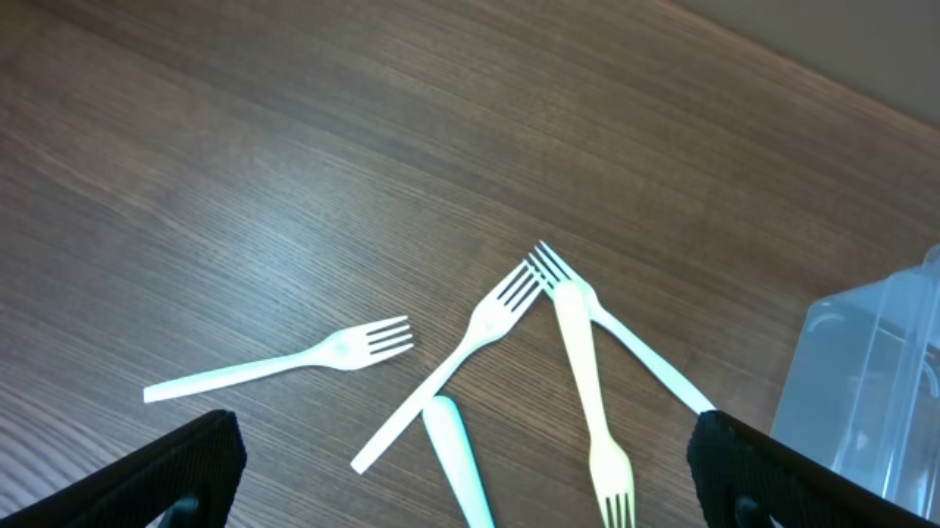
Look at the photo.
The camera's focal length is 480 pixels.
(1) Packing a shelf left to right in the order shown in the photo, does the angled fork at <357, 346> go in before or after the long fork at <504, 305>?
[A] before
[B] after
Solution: [A]
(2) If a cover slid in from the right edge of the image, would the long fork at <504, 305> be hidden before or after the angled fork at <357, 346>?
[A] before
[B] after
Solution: [A]
